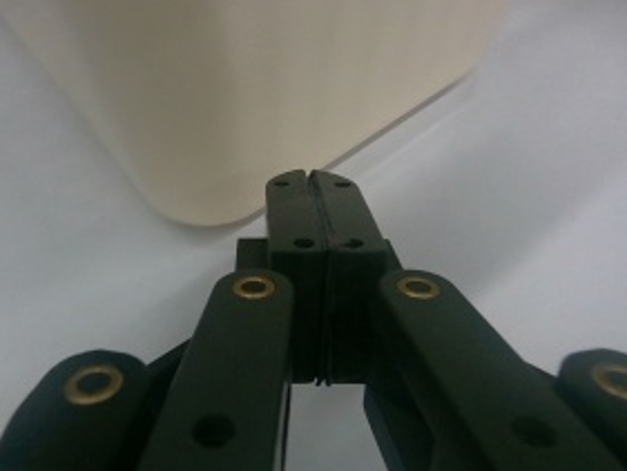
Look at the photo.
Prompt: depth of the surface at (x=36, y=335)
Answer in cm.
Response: 12.2 centimetres

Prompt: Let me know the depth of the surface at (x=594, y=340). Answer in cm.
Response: 12.6 centimetres

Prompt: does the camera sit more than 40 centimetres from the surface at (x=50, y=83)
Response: No

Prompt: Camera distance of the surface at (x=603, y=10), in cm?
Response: 20.6 centimetres

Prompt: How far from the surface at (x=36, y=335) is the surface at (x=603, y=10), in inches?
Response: 9.4 inches

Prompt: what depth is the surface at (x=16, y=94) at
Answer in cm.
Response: 17.5 centimetres

